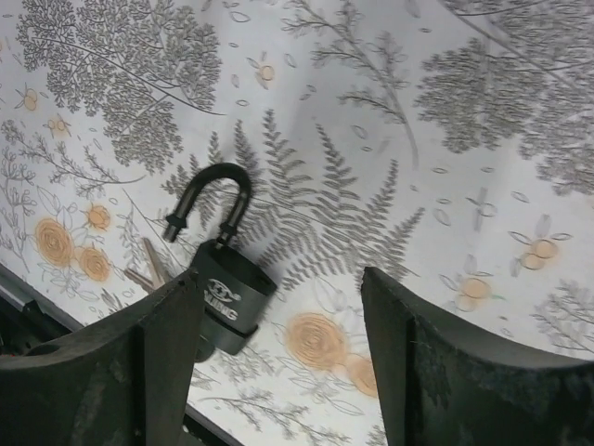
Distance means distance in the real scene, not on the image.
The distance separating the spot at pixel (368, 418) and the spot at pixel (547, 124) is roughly 193 millimetres.
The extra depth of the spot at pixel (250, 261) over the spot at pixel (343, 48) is 49 millimetres.
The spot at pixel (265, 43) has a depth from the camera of 210 millimetres.
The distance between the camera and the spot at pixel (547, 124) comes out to 179 millimetres.
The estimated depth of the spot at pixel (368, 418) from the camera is 251 millimetres.
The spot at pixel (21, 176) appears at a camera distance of 297 millimetres.
